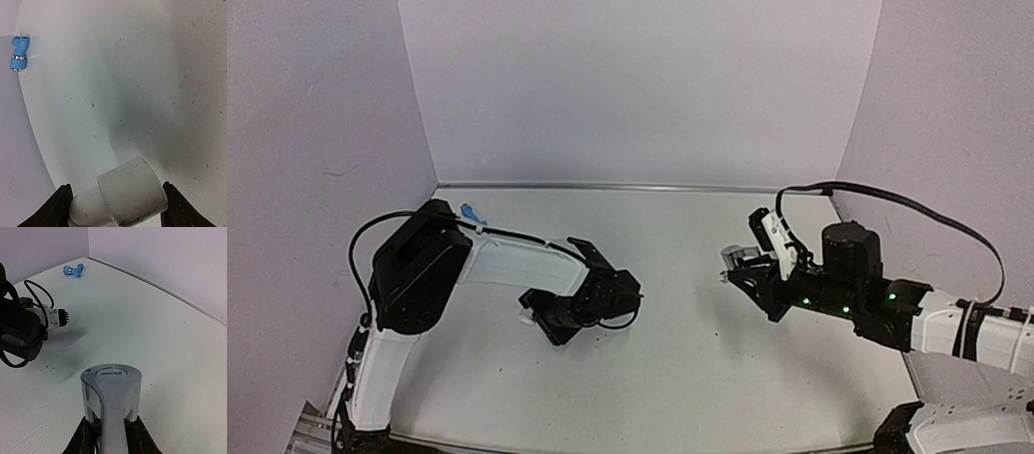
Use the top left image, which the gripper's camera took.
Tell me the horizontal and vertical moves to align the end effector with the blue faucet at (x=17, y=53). Left: 0.221 m, up: 0.076 m.
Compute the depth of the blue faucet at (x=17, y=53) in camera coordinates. 0.288 m.
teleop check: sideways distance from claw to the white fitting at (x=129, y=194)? Right: 0.005 m.
